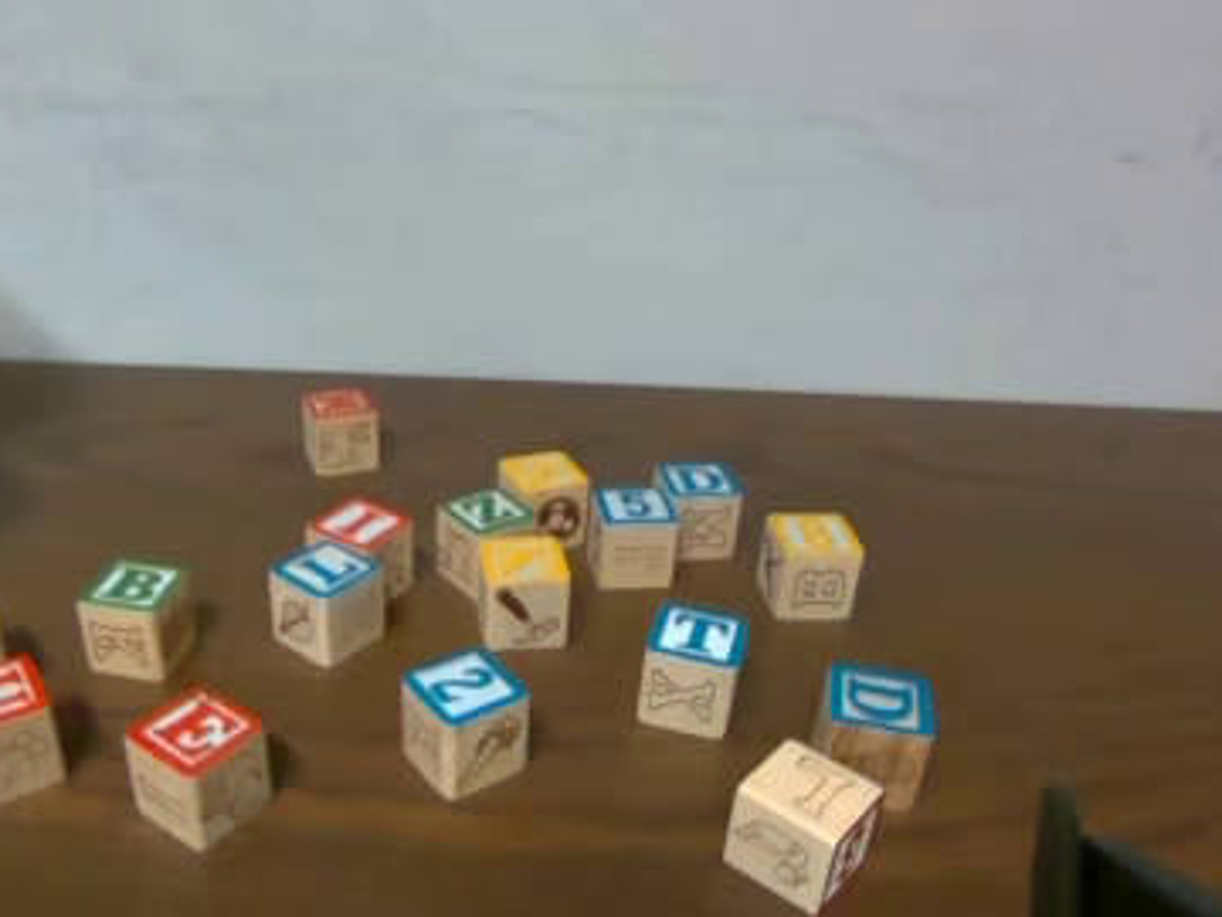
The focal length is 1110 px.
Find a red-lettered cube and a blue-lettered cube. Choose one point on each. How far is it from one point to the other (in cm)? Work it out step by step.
Red-lettered cube: at (195, 745), depth: about 31.4 cm
Blue-lettered cube: at (466, 697), depth: about 33.3 cm
Offset in the image plane: about 7.8 cm
Depth offset = 33.3 - 31.4 = 1.9 cm
Distance = sqrt(offset in the image plane^2 + depth offset^2) = sqrt(7.8^2 + 1.9^2) = 8.0 cm
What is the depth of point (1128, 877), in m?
0.08
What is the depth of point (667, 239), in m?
0.58
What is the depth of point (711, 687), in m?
0.36
